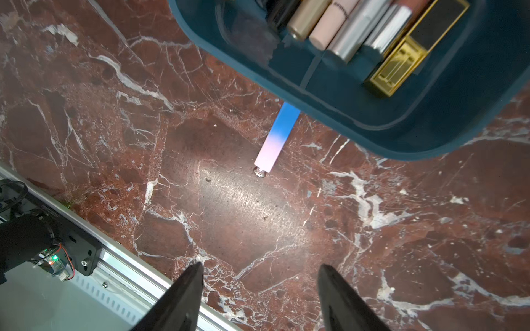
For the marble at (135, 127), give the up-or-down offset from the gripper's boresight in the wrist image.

2.2 centimetres up

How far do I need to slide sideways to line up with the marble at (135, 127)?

16.5 centimetres left

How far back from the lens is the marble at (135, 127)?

approximately 24.5 centimetres

